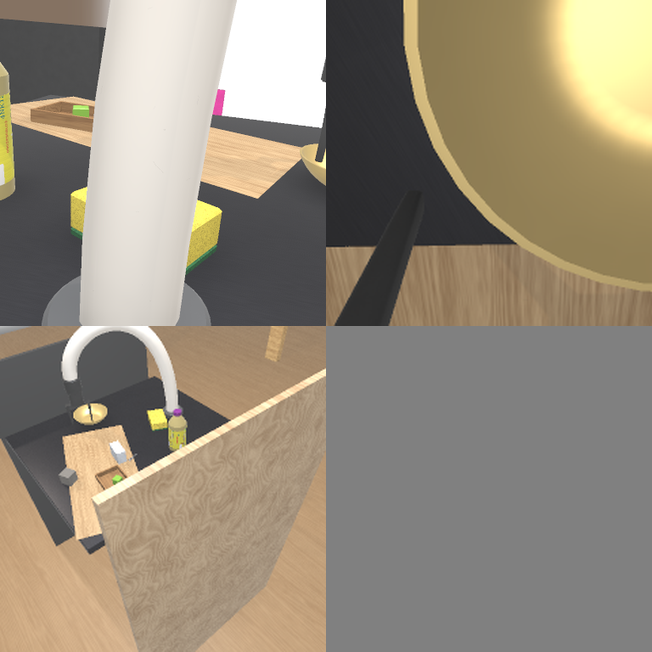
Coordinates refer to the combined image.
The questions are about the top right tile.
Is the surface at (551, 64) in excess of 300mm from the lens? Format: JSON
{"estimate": false}
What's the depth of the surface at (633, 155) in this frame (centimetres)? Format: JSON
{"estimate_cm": 14.6}
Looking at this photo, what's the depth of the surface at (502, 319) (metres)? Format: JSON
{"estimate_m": 0.197}
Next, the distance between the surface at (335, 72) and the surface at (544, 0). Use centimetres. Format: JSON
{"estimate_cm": 6.8}
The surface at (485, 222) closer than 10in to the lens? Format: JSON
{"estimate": true}
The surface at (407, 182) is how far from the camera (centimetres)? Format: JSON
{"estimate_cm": 16.4}
